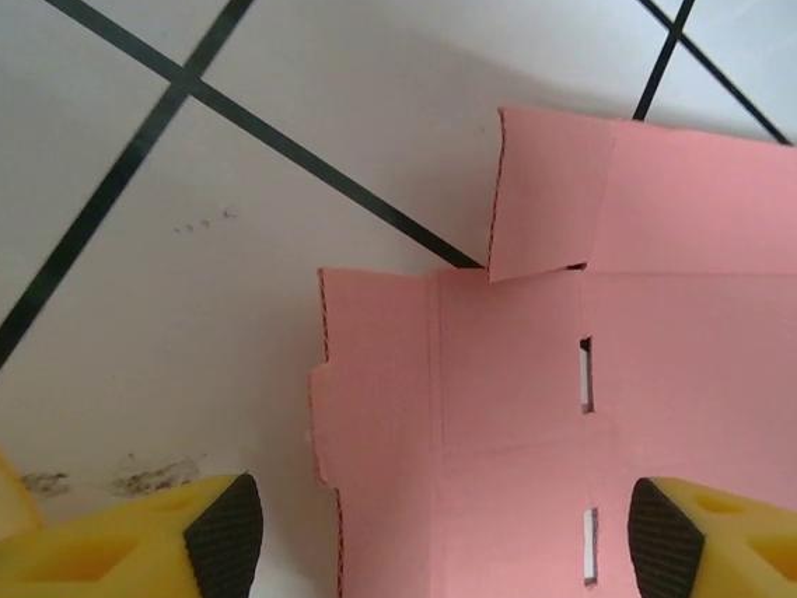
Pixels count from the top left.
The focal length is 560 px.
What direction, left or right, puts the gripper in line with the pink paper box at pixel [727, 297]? Right.
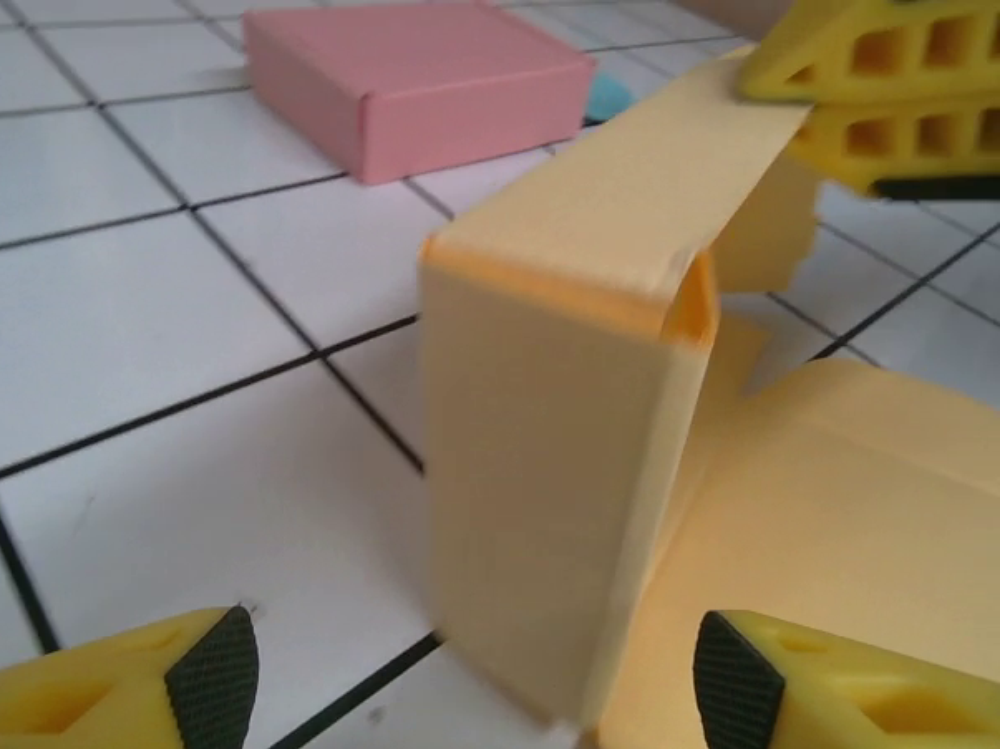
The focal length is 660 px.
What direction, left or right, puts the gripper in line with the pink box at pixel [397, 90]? Left.
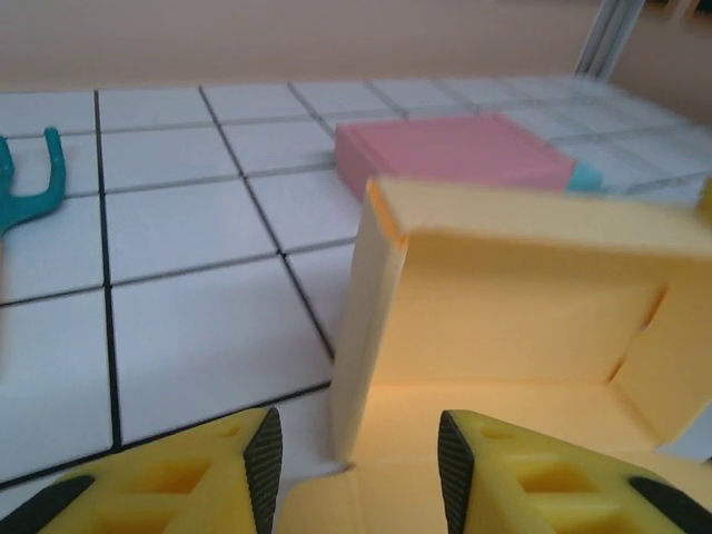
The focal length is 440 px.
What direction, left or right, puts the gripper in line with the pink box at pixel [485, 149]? Right.
